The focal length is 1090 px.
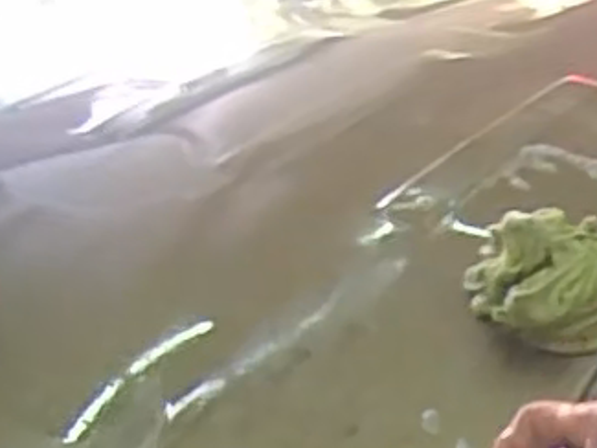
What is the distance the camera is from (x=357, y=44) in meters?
1.127

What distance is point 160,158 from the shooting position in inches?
35.08

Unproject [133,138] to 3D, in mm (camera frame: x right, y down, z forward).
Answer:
(-136, -71, 938)

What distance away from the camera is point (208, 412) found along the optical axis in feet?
2.077

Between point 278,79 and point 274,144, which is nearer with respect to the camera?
point 274,144

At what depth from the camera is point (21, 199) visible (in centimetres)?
87.0

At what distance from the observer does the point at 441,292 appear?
2.265ft

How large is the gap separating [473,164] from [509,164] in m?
0.039

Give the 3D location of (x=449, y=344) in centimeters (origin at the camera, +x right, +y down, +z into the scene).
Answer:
(9.3, 7.4, 66.2)

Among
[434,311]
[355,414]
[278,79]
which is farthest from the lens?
[278,79]

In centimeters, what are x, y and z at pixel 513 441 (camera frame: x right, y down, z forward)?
(9.2, 9.3, 45.4)

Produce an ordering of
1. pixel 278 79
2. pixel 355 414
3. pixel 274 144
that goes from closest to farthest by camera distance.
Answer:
pixel 355 414 → pixel 274 144 → pixel 278 79

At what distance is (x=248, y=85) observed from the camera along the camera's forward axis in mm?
1034

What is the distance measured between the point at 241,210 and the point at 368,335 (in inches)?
8.08

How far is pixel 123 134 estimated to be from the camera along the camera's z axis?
95.1 centimetres

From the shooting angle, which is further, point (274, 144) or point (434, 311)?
point (274, 144)

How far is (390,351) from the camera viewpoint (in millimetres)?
662

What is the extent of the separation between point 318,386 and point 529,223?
6.18 inches

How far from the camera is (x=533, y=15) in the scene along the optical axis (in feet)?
4.085

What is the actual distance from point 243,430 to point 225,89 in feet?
1.526

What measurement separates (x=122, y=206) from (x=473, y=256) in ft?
0.932

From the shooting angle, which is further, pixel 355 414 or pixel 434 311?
pixel 434 311
